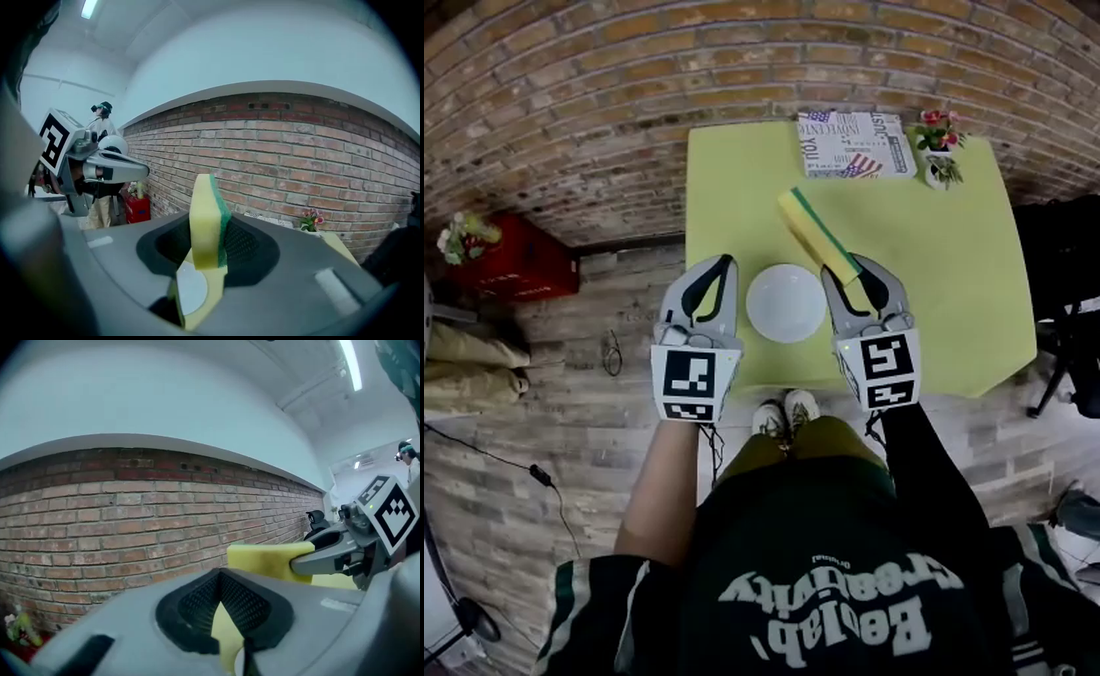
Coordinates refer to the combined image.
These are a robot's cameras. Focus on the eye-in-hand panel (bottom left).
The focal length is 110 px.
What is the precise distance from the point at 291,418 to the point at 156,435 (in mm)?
2497

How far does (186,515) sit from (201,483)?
7.73 inches

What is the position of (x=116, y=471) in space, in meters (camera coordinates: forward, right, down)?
(0.423, -0.421, -0.170)

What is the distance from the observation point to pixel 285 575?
5.58 inches

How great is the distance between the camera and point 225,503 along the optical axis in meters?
0.657

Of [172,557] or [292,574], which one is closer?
[292,574]

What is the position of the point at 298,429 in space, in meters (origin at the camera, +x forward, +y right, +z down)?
(1.635, 1.712, -1.582)

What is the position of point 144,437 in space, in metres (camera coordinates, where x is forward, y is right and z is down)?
(0.391, -0.265, -0.285)

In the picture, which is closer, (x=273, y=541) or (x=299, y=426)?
(x=273, y=541)

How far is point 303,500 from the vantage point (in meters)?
1.298

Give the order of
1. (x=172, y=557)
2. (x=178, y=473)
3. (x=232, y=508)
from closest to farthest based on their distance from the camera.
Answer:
(x=172, y=557) → (x=178, y=473) → (x=232, y=508)

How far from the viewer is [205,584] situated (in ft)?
0.261

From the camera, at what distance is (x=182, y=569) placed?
1.569 feet

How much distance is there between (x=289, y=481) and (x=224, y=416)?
40.29 inches

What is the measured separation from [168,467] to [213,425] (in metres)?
0.326

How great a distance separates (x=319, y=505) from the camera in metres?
1.797

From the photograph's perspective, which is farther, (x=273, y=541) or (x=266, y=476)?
(x=266, y=476)

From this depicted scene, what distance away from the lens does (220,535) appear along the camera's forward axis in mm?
603

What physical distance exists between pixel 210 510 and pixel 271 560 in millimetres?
465

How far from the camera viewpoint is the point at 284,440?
3.358ft

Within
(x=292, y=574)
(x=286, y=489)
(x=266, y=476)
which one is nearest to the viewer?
(x=292, y=574)

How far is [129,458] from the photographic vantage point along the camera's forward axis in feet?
1.503

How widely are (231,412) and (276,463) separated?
0.497 metres
